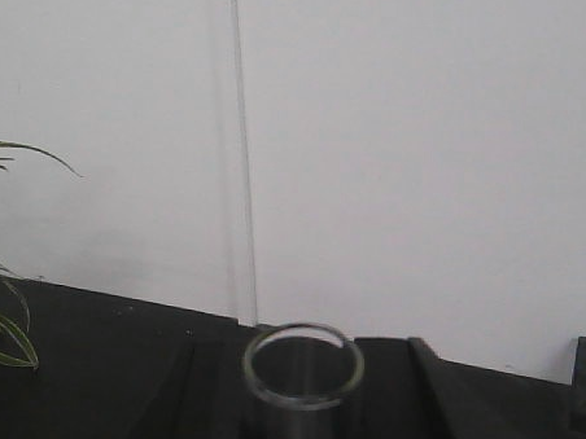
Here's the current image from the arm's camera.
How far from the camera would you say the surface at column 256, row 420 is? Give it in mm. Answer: 90 millimeters
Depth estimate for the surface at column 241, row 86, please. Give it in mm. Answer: 837 millimeters
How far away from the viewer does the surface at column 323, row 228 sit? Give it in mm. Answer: 858 millimeters
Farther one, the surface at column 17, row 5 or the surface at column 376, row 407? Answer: The surface at column 17, row 5
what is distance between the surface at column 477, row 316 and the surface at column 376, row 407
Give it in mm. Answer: 750 millimeters
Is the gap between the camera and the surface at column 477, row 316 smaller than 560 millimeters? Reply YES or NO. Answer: NO
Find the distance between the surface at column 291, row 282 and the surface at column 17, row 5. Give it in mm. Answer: 570 millimeters
